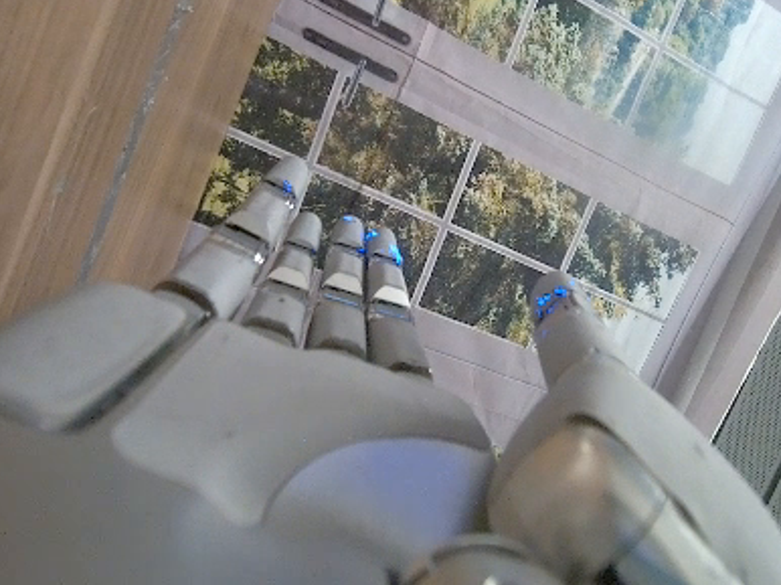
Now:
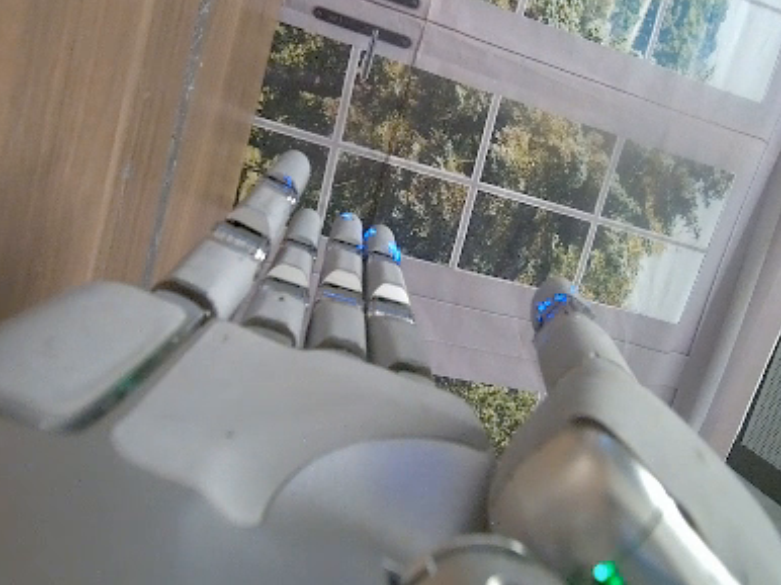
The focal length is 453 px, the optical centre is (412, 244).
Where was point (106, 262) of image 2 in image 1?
[20, 286]
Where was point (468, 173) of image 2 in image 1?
[440, 213]
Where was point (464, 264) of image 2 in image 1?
[425, 303]
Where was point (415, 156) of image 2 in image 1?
[389, 190]
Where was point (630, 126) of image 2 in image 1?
[603, 190]
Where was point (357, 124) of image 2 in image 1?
[333, 149]
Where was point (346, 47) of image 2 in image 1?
[332, 72]
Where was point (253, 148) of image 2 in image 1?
[224, 159]
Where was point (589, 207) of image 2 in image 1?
[556, 263]
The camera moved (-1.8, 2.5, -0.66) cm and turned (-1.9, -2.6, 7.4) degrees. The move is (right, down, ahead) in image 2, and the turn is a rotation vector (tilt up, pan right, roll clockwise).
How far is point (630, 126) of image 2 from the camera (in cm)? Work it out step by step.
Match in image 1: (603, 190)
Lens distortion: small, but non-square pixels can throw off triangulation
Depth ≈ 65.4 cm
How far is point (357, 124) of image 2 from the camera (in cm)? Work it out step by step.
Match in image 1: (333, 149)
Lens distortion: small, but non-square pixels can throw off triangulation
Depth ≈ 59.4 cm
